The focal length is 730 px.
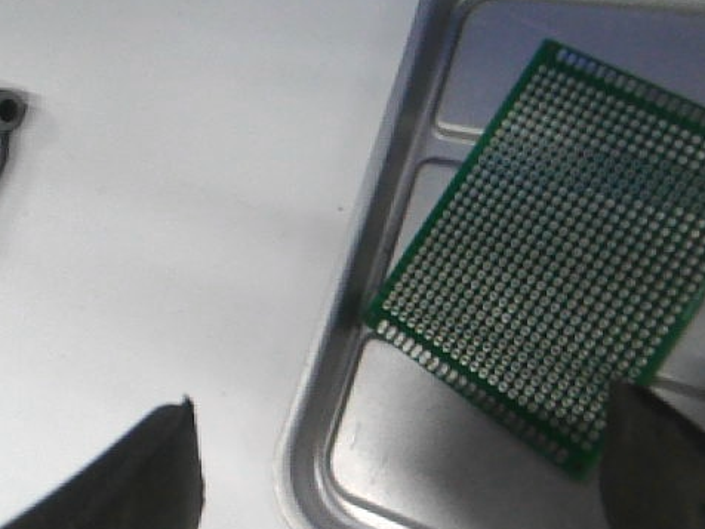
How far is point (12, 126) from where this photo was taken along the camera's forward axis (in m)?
0.237

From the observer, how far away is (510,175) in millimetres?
169

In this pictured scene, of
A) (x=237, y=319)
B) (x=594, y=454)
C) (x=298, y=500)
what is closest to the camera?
(x=594, y=454)

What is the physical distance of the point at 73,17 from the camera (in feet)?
0.797

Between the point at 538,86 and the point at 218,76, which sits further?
the point at 218,76

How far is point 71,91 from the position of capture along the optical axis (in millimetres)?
235

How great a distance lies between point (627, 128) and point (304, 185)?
8.2cm

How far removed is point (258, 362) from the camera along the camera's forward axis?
0.615ft

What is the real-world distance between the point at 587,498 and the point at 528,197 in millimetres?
66

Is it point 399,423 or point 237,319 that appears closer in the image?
point 399,423

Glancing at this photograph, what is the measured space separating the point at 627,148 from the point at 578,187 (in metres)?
0.013

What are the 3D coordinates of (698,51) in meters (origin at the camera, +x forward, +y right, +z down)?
(0.159, 0.077, -0.047)

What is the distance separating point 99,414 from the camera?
0.203 meters

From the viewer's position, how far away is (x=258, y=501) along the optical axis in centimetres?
17.9

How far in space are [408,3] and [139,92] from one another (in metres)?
0.086

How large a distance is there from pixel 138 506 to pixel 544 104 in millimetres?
125

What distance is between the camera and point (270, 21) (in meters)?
0.211

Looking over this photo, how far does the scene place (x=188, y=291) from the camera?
20.1 centimetres

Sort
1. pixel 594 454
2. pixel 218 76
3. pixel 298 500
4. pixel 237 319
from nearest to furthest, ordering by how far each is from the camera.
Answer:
pixel 594 454, pixel 298 500, pixel 237 319, pixel 218 76

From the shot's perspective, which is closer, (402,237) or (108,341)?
(402,237)

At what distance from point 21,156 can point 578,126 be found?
17.2cm

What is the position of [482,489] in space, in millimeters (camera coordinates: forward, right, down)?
(157, 28, 48)

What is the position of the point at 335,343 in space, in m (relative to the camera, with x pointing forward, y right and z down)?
(0.174, -0.004, 0.019)
